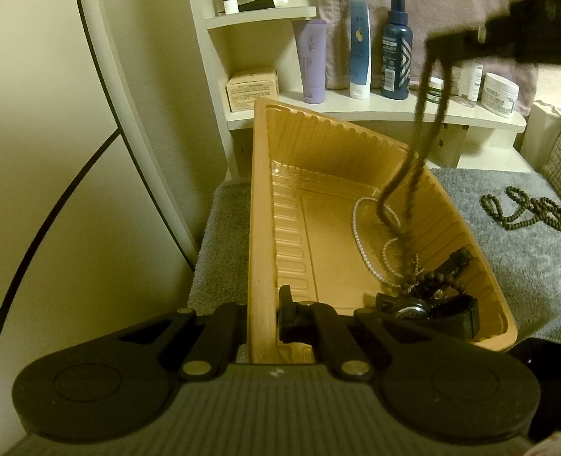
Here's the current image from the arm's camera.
**How far off is the gold plastic tray at (x=262, y=220) from whoever took this picture?**
Around 14.4cm

**Find the distance between the cream shelf at (x=374, y=109) and the camera.**
Around 30.1cm

**So how far away from us is the blue bottle at (x=396, y=53) in this picture?**
Around 27.2cm

**Give the depth of the lilac tube at (x=313, y=60) relative to the camera.**
Around 27.9cm

**Work out how far pixel (x=457, y=174) is from the camera's viewpoint.**
Around 34.3cm

**Compute the depth of pixel (x=414, y=199) in camera coordinates.**
Around 27.9cm

**What's the depth to pixel (x=410, y=140)?**
Around 41.1cm

